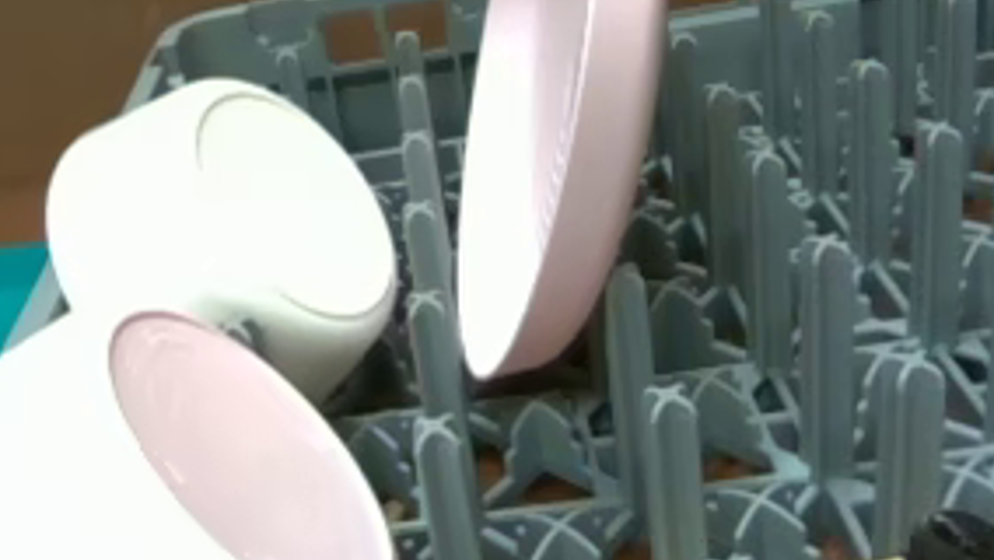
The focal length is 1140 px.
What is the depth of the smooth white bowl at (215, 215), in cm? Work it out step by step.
Physical span ~ 11.0 cm
Edge pixels: (63, 158), (393, 284)
Apparent span = sqrt((393 - 63)**2 + (284 - 158)**2) = 353 px
Distance = focal length * physical span / apparent span = 1140 * 11.0 / 353 = 35.5 cm
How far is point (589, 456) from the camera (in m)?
0.347
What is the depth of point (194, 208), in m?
0.323
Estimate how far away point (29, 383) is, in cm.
23.1
